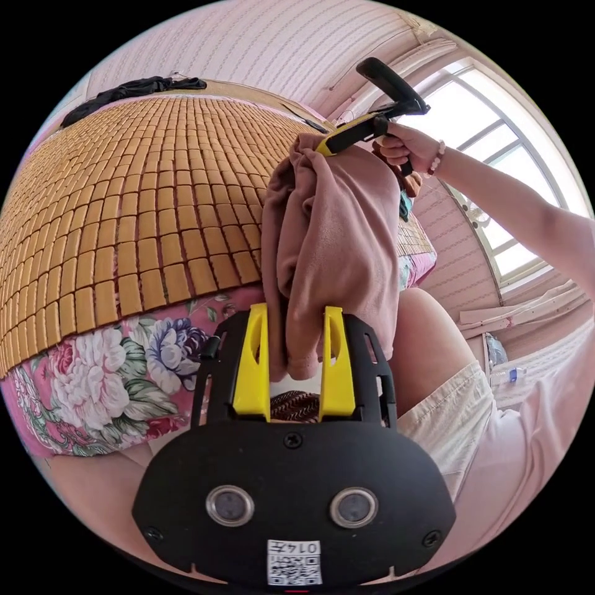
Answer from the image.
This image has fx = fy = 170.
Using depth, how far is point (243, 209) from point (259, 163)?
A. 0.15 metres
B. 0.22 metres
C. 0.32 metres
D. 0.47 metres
A
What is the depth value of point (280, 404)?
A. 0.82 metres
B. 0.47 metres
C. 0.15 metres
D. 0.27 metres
B
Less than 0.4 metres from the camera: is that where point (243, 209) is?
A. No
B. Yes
B
